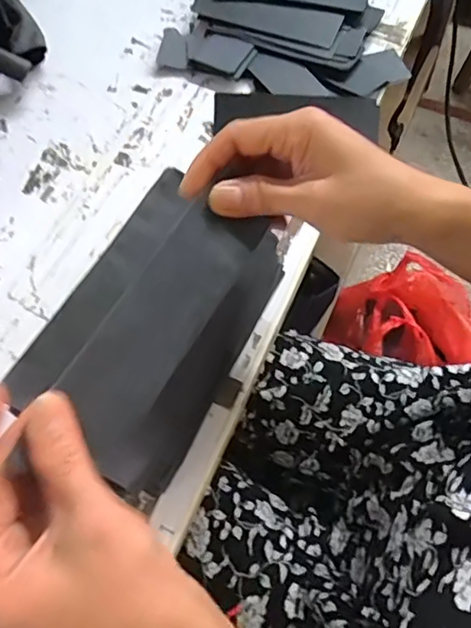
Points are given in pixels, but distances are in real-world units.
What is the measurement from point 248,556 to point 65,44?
1.718 ft

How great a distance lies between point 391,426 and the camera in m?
0.517

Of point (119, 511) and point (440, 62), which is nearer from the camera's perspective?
point (119, 511)

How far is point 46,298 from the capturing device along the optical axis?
458 mm

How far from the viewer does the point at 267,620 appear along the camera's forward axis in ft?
1.652

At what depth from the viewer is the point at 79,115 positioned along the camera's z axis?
524mm

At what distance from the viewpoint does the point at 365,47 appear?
51.7cm

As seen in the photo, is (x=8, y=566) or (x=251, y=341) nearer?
(x=8, y=566)

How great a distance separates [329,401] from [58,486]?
0.344 metres

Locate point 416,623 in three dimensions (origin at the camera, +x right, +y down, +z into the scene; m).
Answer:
(0.089, 0.149, 0.287)

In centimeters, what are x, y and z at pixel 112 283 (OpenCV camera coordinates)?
(-8.0, -2.2, 37.3)

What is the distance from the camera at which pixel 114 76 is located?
0.538 meters

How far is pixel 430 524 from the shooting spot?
0.315m

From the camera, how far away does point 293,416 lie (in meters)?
0.564

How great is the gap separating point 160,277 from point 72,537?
126 mm

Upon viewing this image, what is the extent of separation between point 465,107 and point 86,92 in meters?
1.189

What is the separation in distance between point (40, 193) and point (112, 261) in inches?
6.62

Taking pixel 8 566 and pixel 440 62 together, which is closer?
pixel 8 566

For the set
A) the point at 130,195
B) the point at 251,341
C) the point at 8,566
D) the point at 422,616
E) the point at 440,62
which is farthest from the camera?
the point at 440,62

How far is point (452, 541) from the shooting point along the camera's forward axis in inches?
11.72

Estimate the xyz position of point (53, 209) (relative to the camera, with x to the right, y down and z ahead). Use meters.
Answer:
(-0.158, -0.093, 0.487)

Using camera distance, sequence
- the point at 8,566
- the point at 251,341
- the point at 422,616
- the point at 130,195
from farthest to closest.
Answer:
the point at 130,195 > the point at 251,341 > the point at 422,616 > the point at 8,566

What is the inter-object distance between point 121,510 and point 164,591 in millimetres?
38
